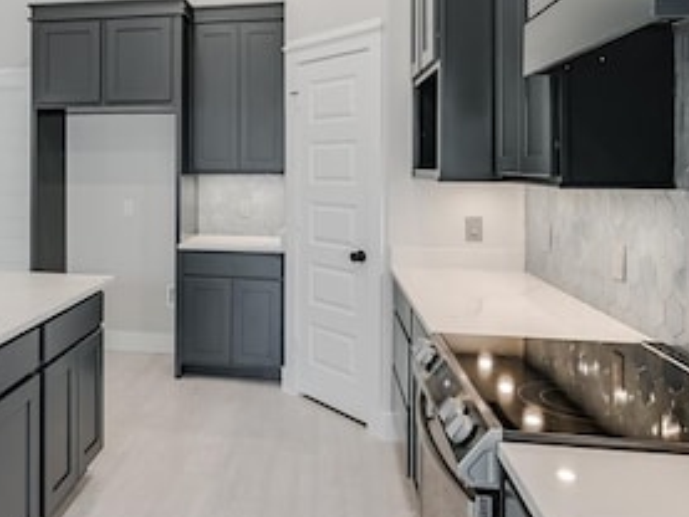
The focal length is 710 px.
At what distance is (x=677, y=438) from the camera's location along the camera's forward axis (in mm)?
1531

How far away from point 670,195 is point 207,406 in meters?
2.81

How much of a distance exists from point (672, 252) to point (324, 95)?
7.64ft

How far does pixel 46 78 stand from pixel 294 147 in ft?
6.11

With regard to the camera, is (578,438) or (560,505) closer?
(560,505)

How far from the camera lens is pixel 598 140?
2.25 meters

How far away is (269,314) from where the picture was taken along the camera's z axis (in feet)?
15.4

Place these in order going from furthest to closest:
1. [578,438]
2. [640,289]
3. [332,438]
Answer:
1. [332,438]
2. [640,289]
3. [578,438]

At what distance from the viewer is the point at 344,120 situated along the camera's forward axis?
13.2 ft

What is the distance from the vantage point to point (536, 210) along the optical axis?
3571 mm

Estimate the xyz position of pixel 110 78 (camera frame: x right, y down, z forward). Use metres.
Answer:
(-1.60, -1.23, 4.55)

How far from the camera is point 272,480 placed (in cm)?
334

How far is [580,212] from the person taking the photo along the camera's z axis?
9.84 feet

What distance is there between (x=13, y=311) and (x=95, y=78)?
2.76m

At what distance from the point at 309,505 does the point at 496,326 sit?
1267mm

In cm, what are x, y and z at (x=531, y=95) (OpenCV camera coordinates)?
(64, -59, 269)

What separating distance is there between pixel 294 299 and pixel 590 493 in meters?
3.27

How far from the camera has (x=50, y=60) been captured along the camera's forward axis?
4549 mm

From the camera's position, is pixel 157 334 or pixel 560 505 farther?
pixel 157 334

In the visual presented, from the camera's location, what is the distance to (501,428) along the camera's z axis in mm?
1488

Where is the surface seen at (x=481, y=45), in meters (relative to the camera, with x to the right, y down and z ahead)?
(0.52, -0.85, 2.91)

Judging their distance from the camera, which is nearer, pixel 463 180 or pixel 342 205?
pixel 463 180

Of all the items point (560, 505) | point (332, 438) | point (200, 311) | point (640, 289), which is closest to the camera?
point (560, 505)
